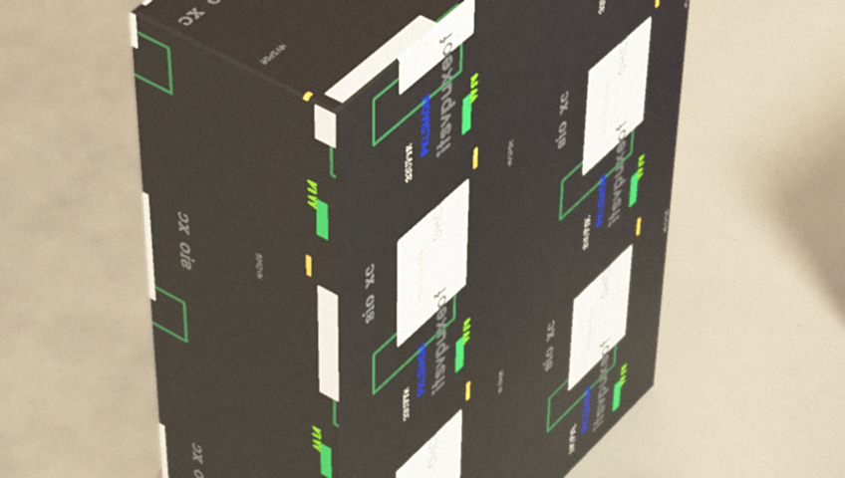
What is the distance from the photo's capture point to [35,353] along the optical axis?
7.194ft

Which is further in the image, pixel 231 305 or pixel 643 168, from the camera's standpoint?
pixel 643 168

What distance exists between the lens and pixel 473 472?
2.761 ft

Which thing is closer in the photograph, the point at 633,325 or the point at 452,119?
the point at 452,119

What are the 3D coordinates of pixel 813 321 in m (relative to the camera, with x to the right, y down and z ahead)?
(0.130, 0.027, 0.956)

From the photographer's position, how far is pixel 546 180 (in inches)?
31.40

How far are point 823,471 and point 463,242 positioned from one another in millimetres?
192

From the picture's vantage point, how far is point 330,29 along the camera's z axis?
0.71 m

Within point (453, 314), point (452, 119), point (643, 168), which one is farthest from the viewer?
point (643, 168)

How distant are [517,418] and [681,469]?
0.08m

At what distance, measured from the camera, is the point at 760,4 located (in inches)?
42.60

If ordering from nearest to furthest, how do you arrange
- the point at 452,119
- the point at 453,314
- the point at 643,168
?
the point at 452,119
the point at 453,314
the point at 643,168

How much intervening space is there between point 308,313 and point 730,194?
302mm

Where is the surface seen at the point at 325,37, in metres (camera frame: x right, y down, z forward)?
(-0.024, -0.049, 0.704)

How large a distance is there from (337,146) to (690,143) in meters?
0.35

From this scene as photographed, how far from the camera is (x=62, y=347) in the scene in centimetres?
219.8

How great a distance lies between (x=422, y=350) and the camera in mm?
778

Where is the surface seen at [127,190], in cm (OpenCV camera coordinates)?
(-23.9, -3.9, 233.1)

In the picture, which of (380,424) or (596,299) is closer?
(380,424)

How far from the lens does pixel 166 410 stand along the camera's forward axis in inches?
31.65

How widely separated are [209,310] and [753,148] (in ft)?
1.03

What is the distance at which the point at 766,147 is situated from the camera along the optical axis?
1.02m

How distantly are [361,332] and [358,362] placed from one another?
0.034ft
